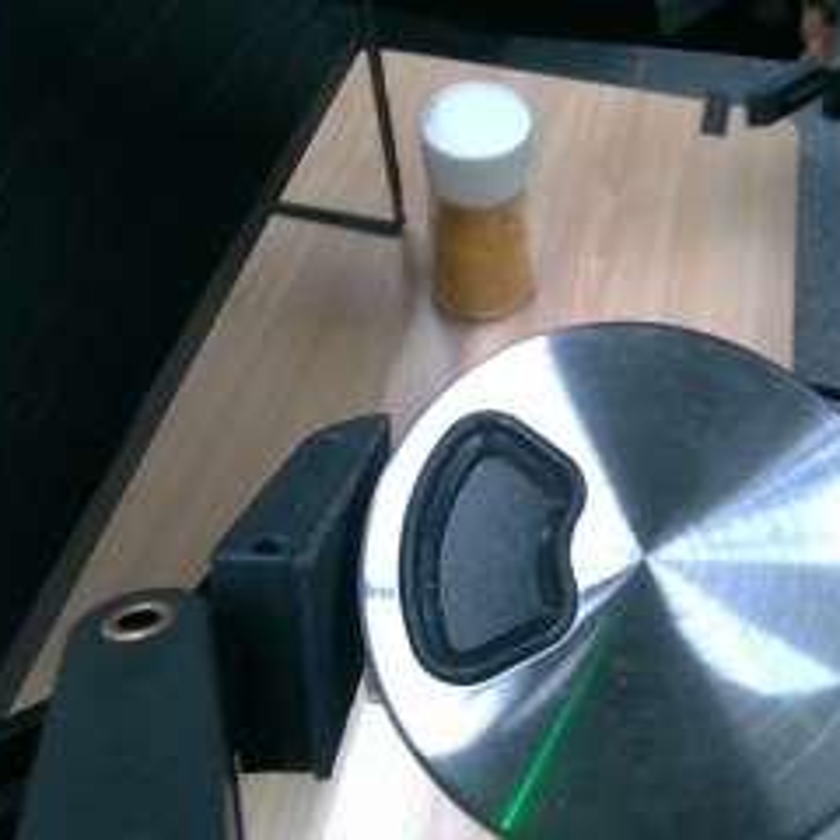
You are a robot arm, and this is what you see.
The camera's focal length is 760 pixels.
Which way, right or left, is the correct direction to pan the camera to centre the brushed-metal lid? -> Right
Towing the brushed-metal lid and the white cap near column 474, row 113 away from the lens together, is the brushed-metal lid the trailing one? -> Yes
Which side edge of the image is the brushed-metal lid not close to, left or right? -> Left
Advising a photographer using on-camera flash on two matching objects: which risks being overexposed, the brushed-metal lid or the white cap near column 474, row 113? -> The brushed-metal lid
